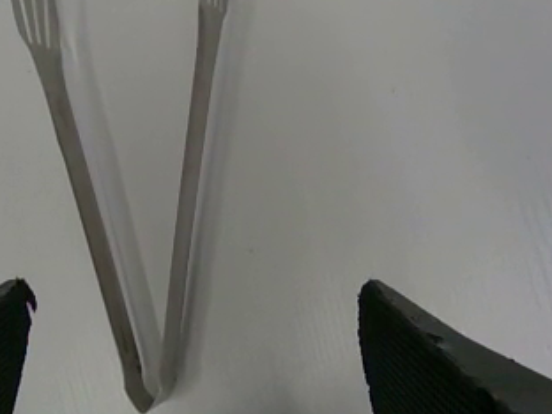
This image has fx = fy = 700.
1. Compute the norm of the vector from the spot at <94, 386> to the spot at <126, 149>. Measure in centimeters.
14 centimeters.
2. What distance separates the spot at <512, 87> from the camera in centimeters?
35 centimeters.
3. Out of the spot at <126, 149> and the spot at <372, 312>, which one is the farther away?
The spot at <126, 149>.
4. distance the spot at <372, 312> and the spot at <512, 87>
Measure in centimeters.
24 centimeters.
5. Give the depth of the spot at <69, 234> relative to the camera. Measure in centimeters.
41 centimeters.
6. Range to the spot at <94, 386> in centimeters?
40 centimeters.
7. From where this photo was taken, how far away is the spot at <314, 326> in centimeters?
36 centimeters.
